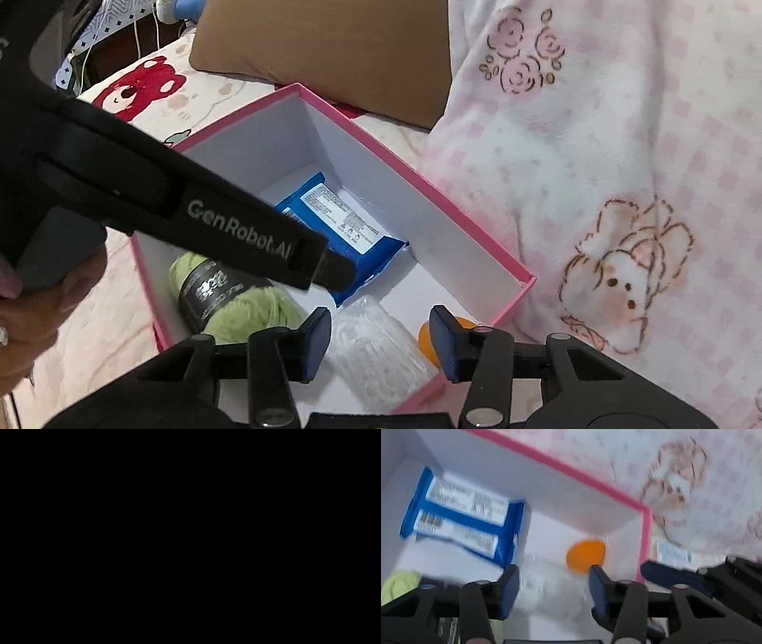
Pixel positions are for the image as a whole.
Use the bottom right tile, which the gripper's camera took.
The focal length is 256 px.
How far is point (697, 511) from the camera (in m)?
0.32
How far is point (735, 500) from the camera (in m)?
0.31
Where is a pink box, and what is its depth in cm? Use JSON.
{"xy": [514, 446], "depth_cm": 21.7}
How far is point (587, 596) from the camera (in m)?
0.27
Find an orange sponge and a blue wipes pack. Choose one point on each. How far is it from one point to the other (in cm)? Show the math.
Orange sponge: at (586, 553), depth ~ 28.2 cm
Blue wipes pack: at (467, 512), depth ~ 25.9 cm
Offset across the image ~ 13.6 cm
Depth offset = 28.2 - 25.9 = 2.3 cm
Distance = sqrt(offset across the image**2 + depth offset**2) = sqrt(13.6**2 + 2.3**2) = 13.8 cm
